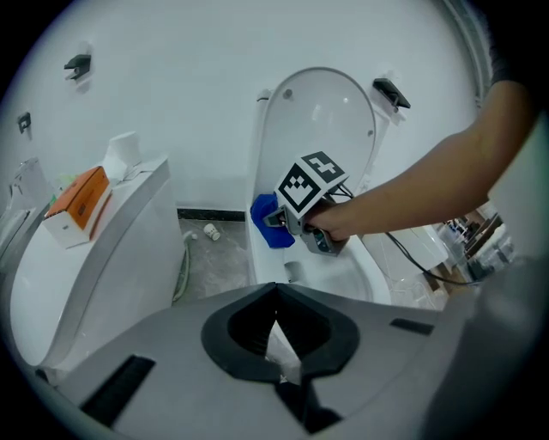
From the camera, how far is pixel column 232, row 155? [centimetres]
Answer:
60 centimetres or so.
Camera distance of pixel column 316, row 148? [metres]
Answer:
0.30 metres.
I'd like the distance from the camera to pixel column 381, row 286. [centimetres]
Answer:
The camera is 28 centimetres from pixel column 381, row 286.
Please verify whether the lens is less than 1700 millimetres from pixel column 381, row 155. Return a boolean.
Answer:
True
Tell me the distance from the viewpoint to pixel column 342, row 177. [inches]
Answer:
Looks like 7 inches.
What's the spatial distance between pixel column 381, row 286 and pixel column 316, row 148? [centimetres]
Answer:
Looks like 42 centimetres.
